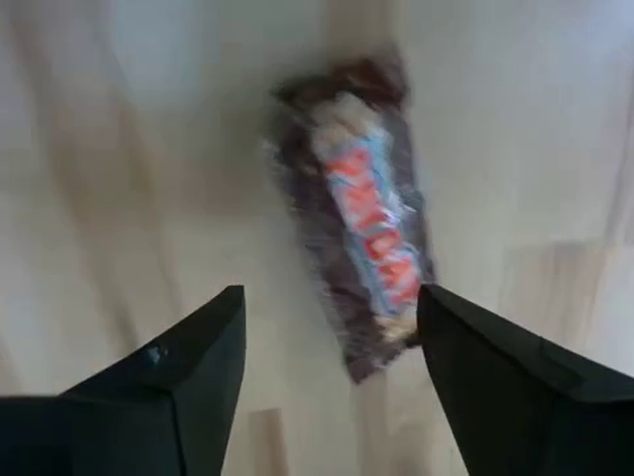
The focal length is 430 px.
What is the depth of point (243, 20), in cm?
11.8
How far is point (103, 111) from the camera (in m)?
0.122
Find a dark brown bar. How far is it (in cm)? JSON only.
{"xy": [361, 209], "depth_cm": 12.5}
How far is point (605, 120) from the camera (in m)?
0.147
